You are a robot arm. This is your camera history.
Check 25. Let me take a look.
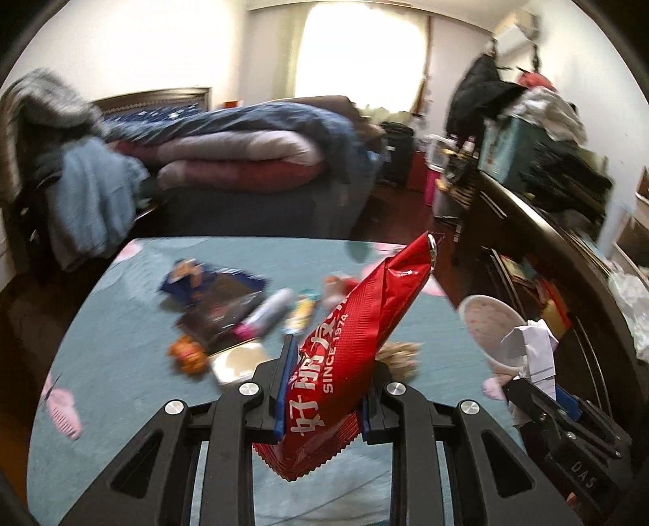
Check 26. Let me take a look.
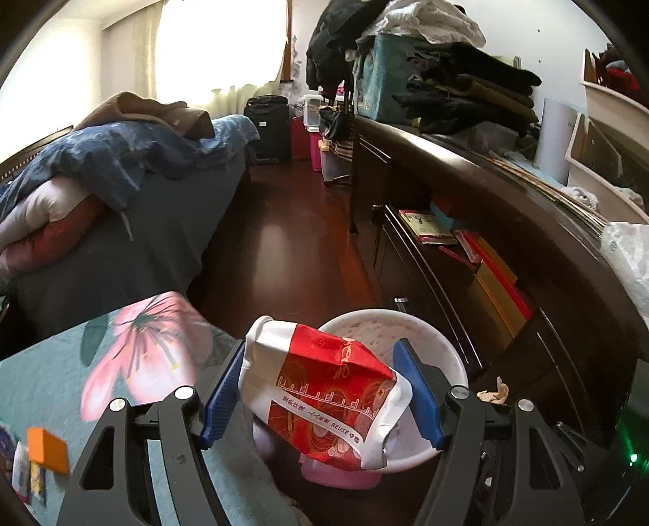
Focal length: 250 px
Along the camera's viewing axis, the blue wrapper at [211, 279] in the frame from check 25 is 0.275 m out.
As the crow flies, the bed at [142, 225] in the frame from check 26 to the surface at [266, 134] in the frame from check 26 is 2.087 m.
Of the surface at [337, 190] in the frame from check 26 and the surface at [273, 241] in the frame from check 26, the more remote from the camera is the surface at [337, 190] in the frame from check 26.
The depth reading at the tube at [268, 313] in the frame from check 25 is 0.267 m.
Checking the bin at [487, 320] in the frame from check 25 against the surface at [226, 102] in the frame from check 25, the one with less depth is the bin at [487, 320] in the frame from check 25.
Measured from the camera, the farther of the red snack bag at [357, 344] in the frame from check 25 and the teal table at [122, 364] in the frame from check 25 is the teal table.
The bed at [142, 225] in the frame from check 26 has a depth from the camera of 0.466 m.
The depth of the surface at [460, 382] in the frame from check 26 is 0.256 m.
